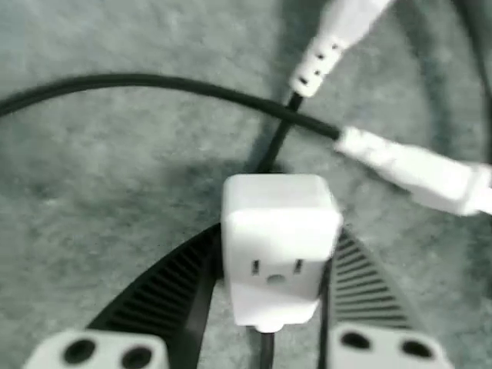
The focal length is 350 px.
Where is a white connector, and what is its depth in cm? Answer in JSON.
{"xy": [441, 184], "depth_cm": 9.1}
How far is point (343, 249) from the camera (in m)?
0.104
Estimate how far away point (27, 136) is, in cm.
10.3
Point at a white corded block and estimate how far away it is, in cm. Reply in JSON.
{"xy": [282, 218], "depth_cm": 8.7}
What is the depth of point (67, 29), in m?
0.091
